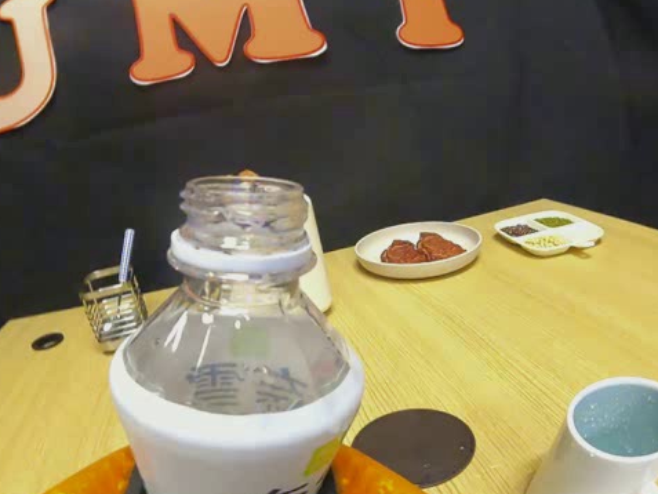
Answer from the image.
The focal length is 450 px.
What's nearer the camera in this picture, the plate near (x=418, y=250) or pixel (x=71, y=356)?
pixel (x=71, y=356)
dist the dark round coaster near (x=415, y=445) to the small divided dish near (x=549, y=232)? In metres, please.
0.511 m
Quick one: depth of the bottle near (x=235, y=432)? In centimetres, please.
7.9 cm
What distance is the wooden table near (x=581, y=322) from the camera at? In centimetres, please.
42.1 cm
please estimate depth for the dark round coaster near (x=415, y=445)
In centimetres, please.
30.1 cm
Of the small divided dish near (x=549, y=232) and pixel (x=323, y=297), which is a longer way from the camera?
the small divided dish near (x=549, y=232)
